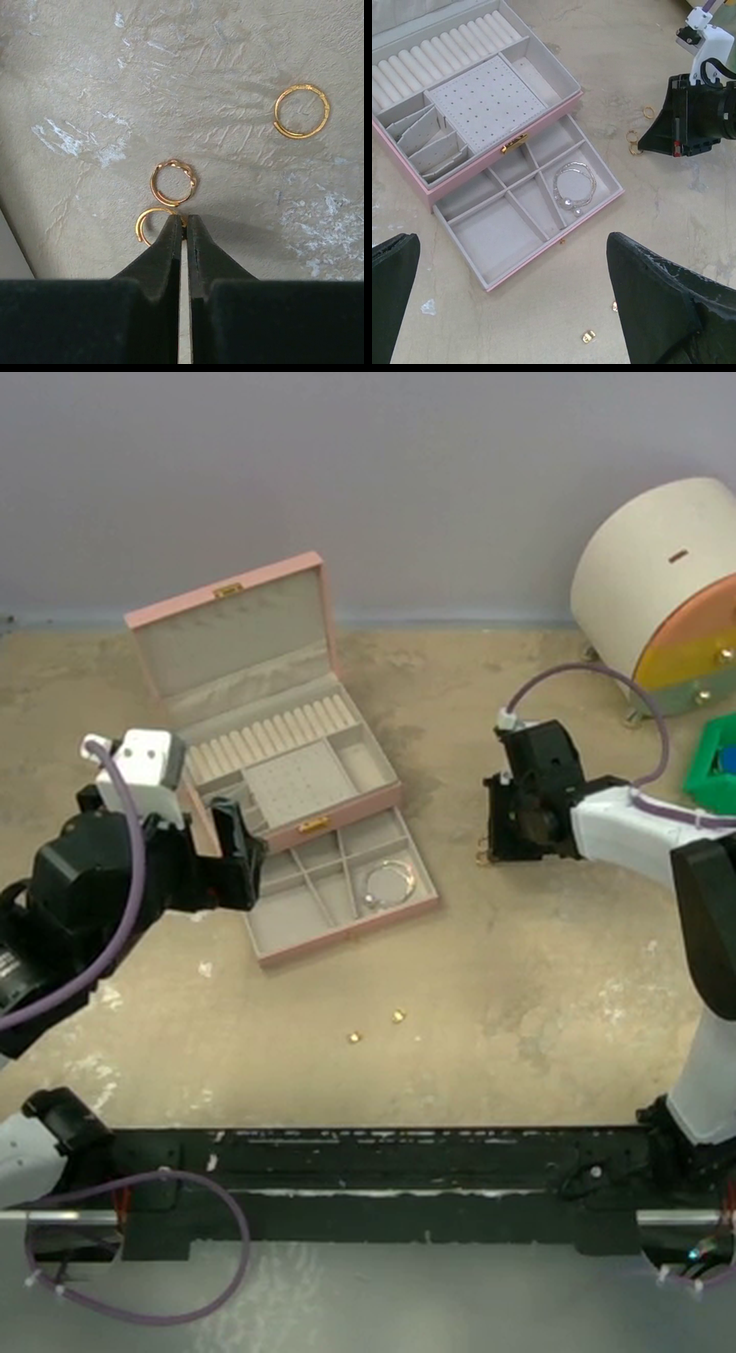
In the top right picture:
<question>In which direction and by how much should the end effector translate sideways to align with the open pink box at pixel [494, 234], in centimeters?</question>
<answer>left by 3.3 centimeters</answer>
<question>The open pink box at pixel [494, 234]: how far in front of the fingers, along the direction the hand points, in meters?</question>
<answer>approx. 0.141 meters</answer>
